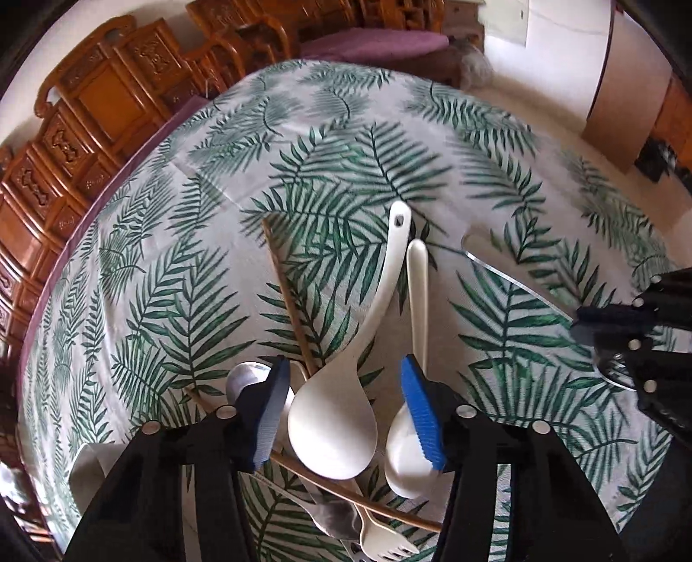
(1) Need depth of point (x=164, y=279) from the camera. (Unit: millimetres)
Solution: 210
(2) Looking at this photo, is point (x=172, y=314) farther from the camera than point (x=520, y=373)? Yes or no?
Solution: yes
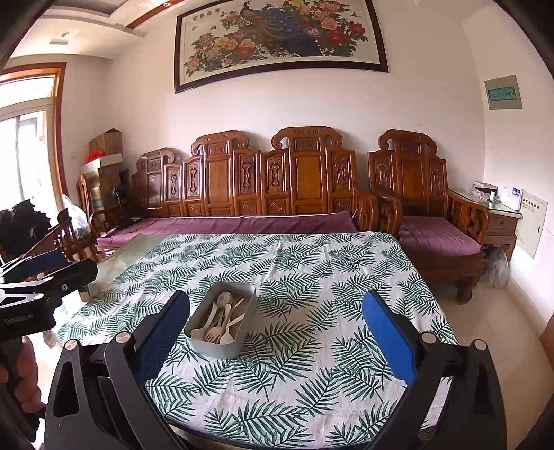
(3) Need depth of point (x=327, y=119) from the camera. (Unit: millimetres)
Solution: 1409
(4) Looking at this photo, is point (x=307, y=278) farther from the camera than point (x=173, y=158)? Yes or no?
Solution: no
